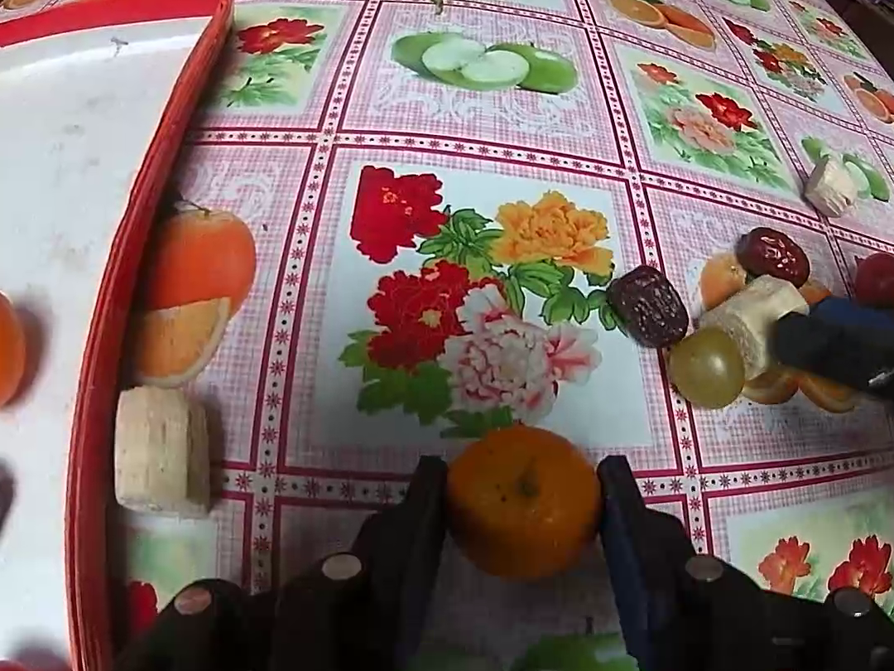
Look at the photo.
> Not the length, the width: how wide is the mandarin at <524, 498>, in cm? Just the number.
3.2
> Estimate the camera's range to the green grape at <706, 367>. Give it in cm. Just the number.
14.3
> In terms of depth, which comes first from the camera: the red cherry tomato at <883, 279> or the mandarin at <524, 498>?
mandarin
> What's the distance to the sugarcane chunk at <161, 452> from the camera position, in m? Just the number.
0.090
